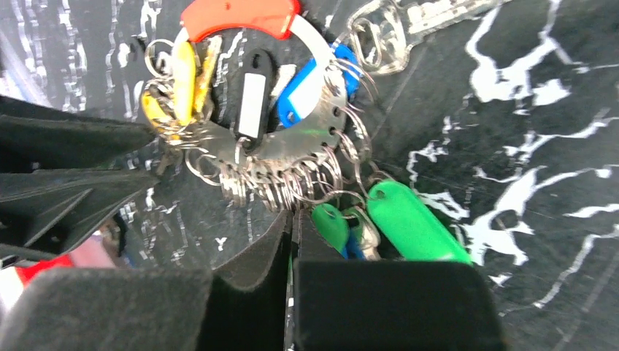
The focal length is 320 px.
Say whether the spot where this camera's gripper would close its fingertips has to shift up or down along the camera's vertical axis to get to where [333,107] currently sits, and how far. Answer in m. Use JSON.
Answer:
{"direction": "up", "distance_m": 0.047}

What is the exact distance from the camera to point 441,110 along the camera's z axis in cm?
10.7

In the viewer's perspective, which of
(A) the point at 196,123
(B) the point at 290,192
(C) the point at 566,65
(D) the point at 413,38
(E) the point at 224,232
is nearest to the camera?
(C) the point at 566,65

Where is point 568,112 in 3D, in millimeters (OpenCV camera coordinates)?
(71, -18, 86)

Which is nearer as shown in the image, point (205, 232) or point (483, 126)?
point (483, 126)

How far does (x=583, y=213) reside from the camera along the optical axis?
0.297ft

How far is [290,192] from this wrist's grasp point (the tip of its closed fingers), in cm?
1.4

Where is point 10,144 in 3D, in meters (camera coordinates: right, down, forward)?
(-0.178, -0.020, 0.186)

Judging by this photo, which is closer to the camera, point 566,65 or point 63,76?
point 566,65

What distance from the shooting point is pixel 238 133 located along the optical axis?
163mm

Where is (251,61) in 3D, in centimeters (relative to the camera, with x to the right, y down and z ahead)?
(-2.8, -5.6, 15.0)

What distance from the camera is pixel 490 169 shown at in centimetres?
10.3

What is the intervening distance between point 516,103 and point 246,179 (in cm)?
13.2

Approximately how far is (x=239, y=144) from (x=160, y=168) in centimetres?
11.7

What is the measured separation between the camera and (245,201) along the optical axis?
193 mm

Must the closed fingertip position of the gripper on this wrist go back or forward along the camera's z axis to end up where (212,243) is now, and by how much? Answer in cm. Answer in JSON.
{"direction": "forward", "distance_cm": 8.7}

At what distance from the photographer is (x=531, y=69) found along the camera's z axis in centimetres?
8.8

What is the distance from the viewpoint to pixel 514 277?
0.353ft

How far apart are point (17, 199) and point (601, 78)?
9.90 inches

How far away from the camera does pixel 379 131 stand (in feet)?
0.41

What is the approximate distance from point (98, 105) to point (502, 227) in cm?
34.1

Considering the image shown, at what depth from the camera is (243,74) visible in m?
0.15

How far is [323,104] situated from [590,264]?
0.339 ft

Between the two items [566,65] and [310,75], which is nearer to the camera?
[566,65]

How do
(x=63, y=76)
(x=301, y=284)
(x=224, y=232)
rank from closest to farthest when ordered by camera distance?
(x=301, y=284), (x=224, y=232), (x=63, y=76)

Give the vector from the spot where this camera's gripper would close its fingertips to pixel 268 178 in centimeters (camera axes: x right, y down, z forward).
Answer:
(-1.4, -1.8, 1.6)

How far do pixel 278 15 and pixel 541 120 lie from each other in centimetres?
10.3
